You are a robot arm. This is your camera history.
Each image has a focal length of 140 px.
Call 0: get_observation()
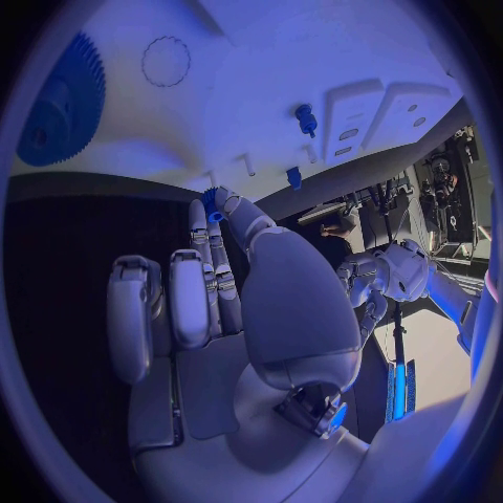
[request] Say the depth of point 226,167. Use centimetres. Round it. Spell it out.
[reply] fourteen centimetres
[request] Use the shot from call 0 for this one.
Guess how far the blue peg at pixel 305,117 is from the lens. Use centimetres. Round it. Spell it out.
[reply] nine centimetres
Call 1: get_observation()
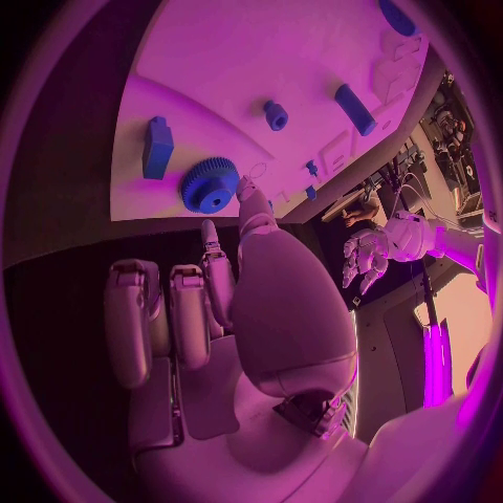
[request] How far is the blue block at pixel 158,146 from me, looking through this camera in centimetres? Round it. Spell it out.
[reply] six centimetres
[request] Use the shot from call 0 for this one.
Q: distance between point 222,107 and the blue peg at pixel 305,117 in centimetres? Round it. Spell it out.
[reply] six centimetres
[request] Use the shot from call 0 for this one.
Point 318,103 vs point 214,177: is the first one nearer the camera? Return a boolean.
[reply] true
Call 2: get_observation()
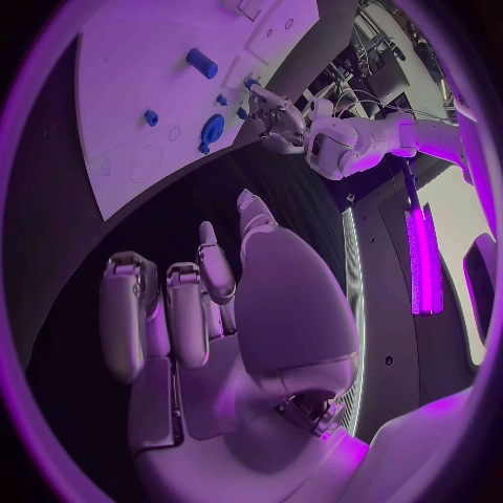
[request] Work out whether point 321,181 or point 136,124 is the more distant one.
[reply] point 321,181
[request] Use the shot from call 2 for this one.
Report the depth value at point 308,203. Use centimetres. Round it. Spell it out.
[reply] one hundred forty-eight centimetres
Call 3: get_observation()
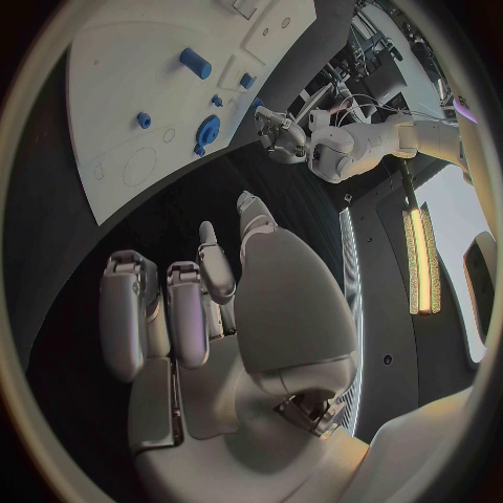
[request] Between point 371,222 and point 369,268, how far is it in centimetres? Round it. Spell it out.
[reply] eighty centimetres
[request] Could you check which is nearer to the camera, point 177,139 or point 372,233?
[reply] point 177,139
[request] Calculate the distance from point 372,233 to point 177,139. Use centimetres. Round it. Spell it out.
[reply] two hundred thirty-seven centimetres
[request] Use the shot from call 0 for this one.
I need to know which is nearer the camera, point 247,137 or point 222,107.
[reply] point 222,107
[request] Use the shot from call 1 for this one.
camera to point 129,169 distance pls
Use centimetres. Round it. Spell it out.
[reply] seven centimetres
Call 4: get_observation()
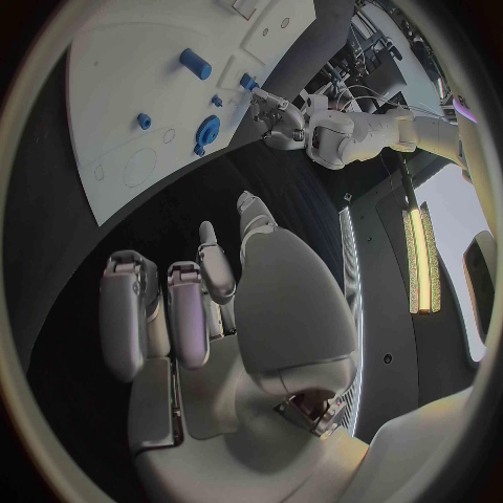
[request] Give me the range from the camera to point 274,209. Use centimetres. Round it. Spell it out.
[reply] one hundred two centimetres
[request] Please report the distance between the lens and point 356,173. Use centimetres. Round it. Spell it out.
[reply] two hundred thirteen centimetres
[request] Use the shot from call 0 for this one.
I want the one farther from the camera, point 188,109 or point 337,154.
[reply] point 337,154
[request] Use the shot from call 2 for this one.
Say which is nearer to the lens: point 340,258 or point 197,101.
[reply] point 197,101
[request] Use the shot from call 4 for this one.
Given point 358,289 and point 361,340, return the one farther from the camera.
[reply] point 358,289
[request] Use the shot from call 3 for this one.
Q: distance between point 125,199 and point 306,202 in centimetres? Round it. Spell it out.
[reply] one hundred sixty-five centimetres
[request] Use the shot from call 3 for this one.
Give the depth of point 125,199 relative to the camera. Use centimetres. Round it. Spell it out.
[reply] eighteen centimetres
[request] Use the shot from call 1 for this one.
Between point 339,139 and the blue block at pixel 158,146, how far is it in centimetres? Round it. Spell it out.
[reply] twenty-two centimetres
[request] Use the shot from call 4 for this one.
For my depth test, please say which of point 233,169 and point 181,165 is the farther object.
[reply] point 233,169
